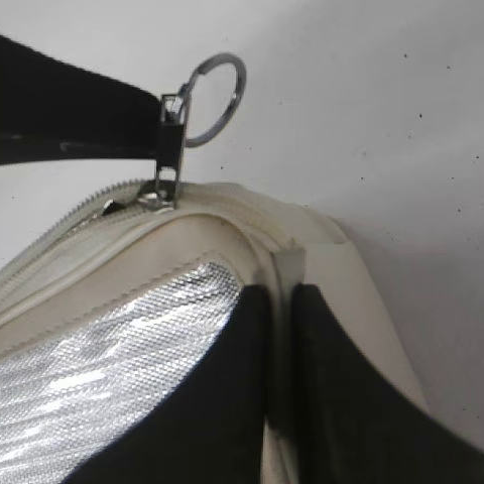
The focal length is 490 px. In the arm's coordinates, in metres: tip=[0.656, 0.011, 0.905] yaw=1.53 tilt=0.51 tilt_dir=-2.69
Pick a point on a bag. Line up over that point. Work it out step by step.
Bag: pixel (223, 337)
Spot straight below the gripper: (341, 281)
Offset right in the picture ≈ -0.004 m
Offset up in the picture ≈ 0.003 m
Picture right, in the arm's axes = (cos(yaw), sin(yaw)) = (cos(1.53), sin(1.53)) = (0.041, 0.999)
Picture up, in the arm's axes = (-sin(yaw), cos(yaw)) = (-0.999, 0.041)
Move = offset right × picture right + offset up × picture up = -0.004 × (0.041, 0.999) + 0.003 × (-0.999, 0.041) = (-0.003, -0.004) m
Goal = tip + move = (0.656, 0.011) + (-0.003, -0.004) = (0.653, 0.007) m
Length of the move = √((-0.003)² + (-0.004)²) = 0.005 m
Already lined up (within 0.02 m)? 0.005 < 0.02, so yes
